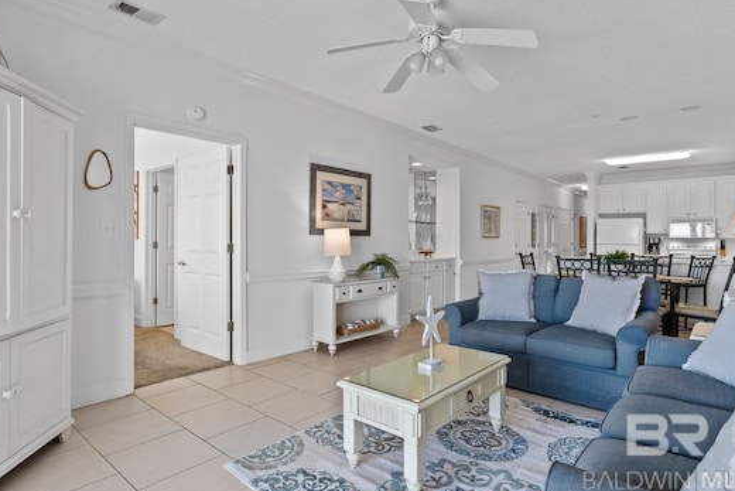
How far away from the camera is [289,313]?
4366 millimetres

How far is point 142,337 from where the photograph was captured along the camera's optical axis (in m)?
5.02

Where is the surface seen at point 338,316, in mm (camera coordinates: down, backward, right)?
(804, -4893, -334)

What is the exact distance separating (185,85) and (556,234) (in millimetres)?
9620

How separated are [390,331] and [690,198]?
6.71 metres

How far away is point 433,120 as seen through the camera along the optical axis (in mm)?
5353

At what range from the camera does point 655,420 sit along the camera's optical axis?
1766mm

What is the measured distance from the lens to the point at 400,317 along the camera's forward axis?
5.82m

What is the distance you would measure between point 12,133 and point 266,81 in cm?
234

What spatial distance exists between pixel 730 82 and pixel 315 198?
13.4 feet

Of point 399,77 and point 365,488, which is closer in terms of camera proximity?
point 365,488

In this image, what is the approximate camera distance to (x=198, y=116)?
357 cm

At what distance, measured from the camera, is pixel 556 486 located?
112cm

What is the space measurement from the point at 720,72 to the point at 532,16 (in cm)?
220

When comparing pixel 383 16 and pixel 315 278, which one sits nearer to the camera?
pixel 383 16

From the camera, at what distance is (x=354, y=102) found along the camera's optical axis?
4659mm

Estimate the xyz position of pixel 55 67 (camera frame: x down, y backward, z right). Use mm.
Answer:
(-1195, -2821, -2092)

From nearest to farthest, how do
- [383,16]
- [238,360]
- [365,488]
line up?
[365,488] → [383,16] → [238,360]

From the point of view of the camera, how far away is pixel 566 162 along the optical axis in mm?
7912

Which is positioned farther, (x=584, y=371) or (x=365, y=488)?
(x=584, y=371)

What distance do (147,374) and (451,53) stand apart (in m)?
3.55

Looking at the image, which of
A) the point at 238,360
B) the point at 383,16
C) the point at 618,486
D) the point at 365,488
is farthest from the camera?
the point at 238,360

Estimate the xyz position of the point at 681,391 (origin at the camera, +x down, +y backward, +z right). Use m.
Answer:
(0.69, -2.05, 1.48)
